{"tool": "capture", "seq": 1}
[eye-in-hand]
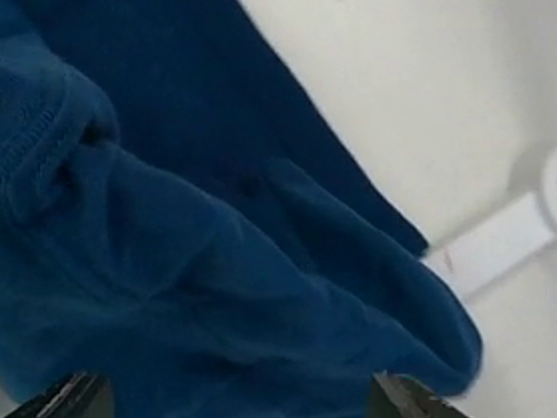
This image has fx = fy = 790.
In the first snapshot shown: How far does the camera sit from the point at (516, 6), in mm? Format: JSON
{"estimate_mm": 454}
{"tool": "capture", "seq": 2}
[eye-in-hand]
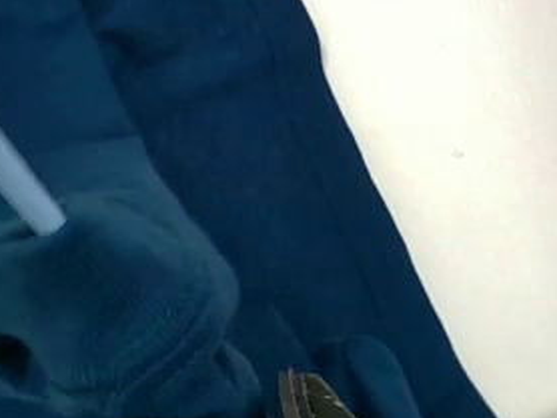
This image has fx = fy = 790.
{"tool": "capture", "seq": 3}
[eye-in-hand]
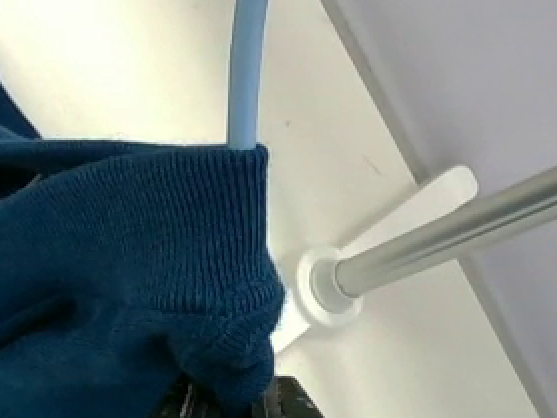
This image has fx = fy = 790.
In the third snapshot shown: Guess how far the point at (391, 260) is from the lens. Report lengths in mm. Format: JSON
{"estimate_mm": 457}
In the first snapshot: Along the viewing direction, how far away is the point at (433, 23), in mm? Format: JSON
{"estimate_mm": 435}
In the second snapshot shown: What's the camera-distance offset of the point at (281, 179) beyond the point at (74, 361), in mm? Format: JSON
{"estimate_mm": 224}
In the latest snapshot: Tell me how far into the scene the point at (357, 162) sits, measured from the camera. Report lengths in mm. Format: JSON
{"estimate_mm": 596}
